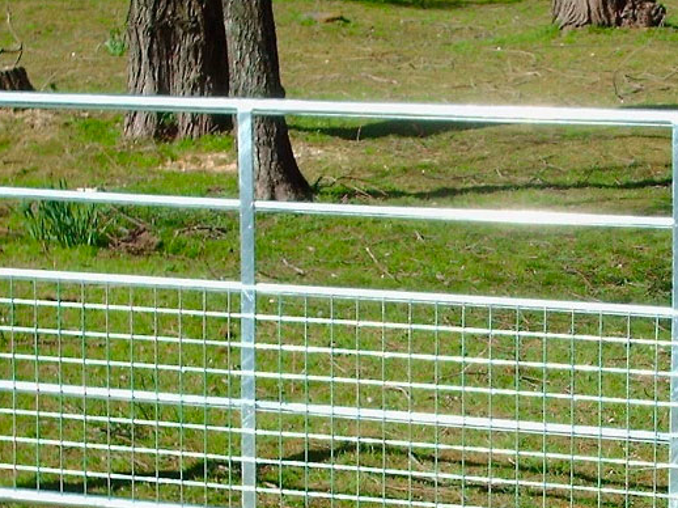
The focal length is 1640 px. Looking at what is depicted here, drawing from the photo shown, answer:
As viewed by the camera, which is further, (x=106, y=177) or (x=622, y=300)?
(x=106, y=177)

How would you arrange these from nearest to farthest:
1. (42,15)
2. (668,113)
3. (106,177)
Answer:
(668,113) → (106,177) → (42,15)

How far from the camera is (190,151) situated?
12.5m

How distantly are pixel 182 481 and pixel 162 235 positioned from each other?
15.0 ft

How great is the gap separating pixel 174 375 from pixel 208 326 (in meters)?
0.48

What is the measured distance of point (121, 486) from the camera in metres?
6.15

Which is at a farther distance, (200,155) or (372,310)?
(200,155)

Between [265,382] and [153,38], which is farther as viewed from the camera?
[153,38]

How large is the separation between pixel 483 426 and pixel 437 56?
12.8m

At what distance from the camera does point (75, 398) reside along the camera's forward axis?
7.08 m

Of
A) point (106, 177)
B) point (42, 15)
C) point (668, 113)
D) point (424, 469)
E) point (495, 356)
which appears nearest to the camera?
point (668, 113)

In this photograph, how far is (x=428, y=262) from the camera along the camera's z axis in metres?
9.51

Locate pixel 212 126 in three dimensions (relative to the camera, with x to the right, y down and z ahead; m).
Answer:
(-1.00, -1.01, 12.96)

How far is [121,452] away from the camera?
21.4 ft

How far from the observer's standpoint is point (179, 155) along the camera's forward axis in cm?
1247

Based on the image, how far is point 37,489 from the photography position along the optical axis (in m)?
5.76

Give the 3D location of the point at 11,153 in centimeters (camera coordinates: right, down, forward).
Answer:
(-256, -78, 1277)

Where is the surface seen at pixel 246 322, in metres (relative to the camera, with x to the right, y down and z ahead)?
(-0.30, 0.22, 5.32)

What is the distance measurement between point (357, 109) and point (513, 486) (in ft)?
5.40

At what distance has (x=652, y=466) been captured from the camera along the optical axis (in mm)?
4960

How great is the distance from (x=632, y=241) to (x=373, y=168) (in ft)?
8.40

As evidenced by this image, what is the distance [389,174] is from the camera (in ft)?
38.6

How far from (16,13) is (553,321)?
1499 cm
